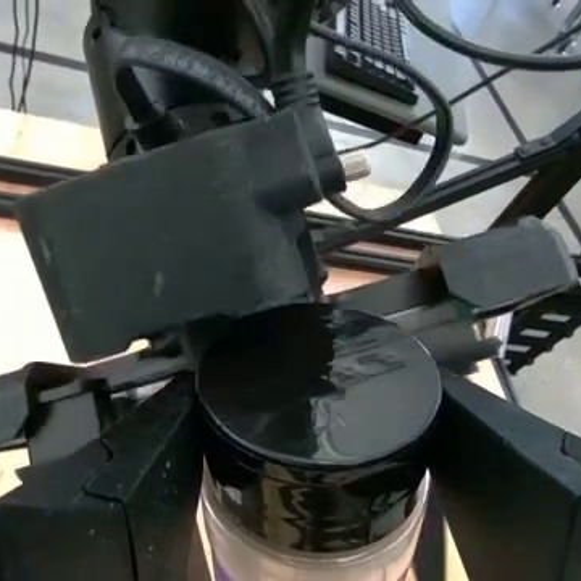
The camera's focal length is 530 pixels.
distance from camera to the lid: 0.092 m
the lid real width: 0.036 m
